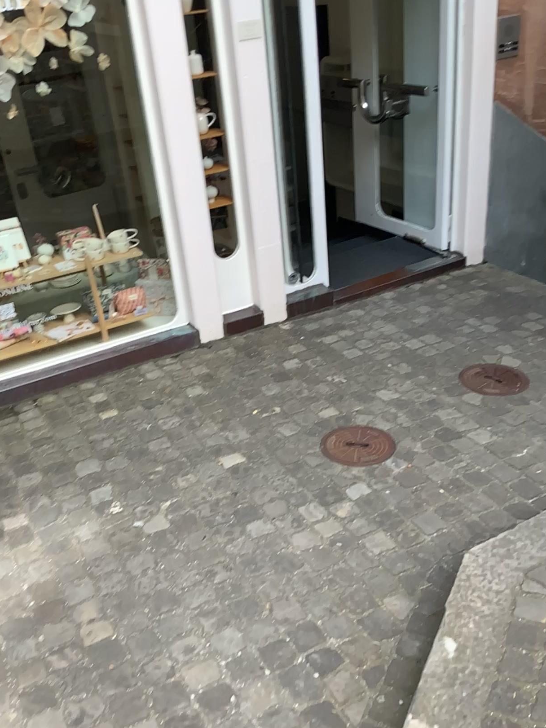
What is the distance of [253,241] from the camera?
382 centimetres

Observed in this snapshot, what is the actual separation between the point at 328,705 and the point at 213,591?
0.54m

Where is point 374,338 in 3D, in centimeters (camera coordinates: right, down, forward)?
(55, -14, 385)

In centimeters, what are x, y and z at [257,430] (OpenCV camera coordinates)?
(-7, 29, 311)

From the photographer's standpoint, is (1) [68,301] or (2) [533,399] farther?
(1) [68,301]

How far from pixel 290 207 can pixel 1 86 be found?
1629mm

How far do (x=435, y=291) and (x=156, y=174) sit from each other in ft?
6.14

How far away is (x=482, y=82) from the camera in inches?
164

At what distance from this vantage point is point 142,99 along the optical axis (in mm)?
3278

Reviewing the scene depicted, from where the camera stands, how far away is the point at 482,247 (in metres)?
4.73

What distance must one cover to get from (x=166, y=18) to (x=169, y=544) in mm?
2238

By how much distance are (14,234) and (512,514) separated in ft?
9.12

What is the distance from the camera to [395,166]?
4.81 metres

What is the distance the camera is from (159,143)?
338cm

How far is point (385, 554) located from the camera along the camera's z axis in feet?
7.74

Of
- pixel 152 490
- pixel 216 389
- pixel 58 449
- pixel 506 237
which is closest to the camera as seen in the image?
pixel 152 490

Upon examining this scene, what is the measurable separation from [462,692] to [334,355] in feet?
7.07

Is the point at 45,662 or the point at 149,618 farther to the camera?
the point at 149,618

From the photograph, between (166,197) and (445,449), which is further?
(166,197)

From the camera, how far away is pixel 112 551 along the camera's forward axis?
2422 millimetres

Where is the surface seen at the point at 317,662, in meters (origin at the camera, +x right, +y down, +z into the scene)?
(0.12, 0.81, 1.96)

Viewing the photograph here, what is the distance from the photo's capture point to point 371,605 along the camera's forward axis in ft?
7.08

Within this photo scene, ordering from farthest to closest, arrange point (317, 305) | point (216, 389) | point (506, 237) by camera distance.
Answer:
point (506, 237) > point (317, 305) > point (216, 389)
